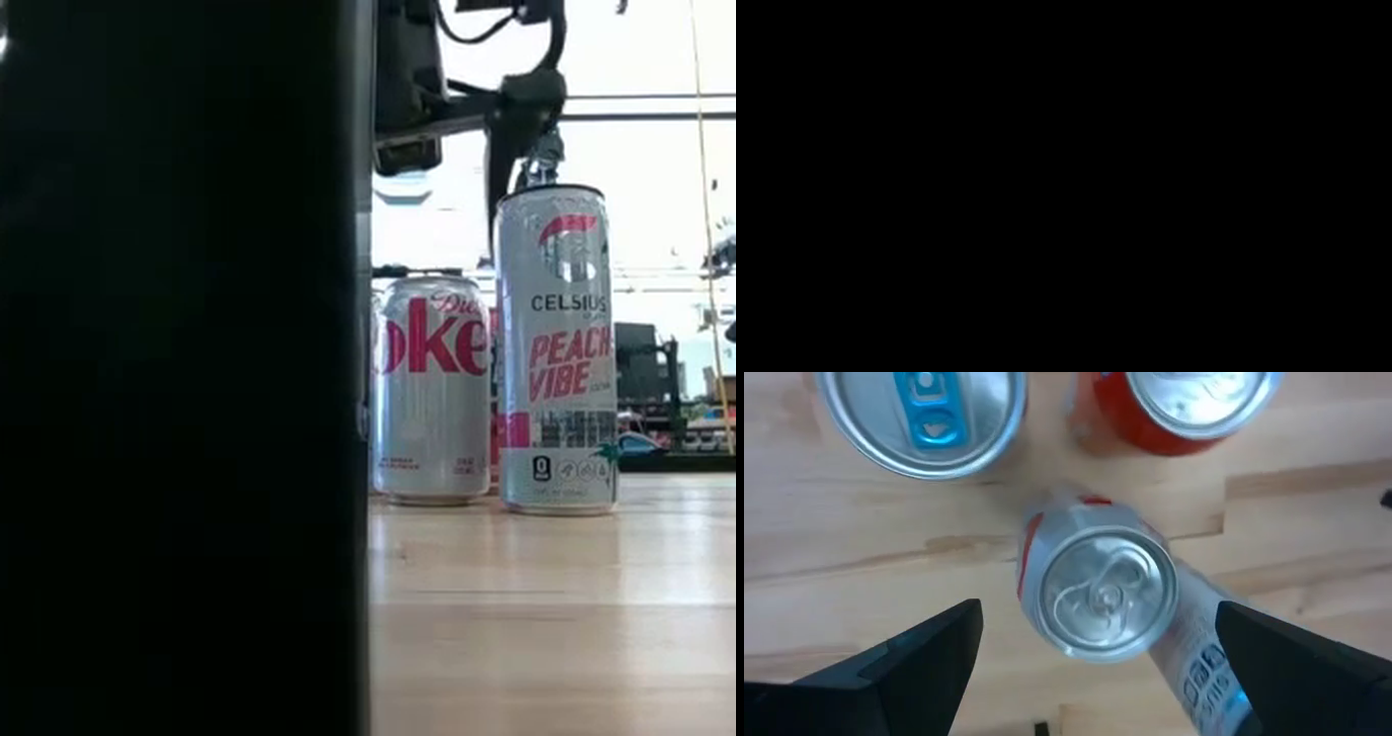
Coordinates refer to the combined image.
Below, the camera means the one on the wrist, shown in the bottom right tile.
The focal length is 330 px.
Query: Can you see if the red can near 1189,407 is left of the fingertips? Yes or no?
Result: No
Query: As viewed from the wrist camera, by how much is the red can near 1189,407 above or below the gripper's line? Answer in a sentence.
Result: Offset is 0.065 metres up.
